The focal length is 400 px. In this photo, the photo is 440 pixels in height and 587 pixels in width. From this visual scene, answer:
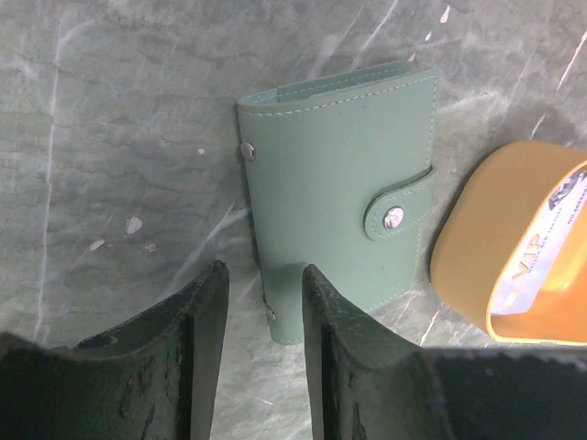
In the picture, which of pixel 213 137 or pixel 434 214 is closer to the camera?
pixel 213 137

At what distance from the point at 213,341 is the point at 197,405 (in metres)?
0.022

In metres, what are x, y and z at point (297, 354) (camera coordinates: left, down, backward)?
(-0.002, 0.067, -0.197)

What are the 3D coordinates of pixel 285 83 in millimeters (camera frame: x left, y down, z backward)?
(3, -47, -137)

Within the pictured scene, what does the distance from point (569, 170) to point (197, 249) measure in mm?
158

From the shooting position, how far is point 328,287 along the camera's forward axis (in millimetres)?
115

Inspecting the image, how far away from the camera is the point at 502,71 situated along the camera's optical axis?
0.621ft

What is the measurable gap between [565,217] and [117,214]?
22.0 cm

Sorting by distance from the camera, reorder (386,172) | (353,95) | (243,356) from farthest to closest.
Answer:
(243,356) → (386,172) → (353,95)

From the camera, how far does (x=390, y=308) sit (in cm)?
22.1

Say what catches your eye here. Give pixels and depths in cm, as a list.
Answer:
- tray (472,276): 18.9 cm
- cards (549,242): 21.6 cm

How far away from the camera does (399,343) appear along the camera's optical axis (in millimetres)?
78

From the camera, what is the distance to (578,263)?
308 millimetres

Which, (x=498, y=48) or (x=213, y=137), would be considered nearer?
(x=213, y=137)

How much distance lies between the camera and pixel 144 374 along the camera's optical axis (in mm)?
57

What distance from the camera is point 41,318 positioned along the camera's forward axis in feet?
0.414

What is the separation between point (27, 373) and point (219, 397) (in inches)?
6.34

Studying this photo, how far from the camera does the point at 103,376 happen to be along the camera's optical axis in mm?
44
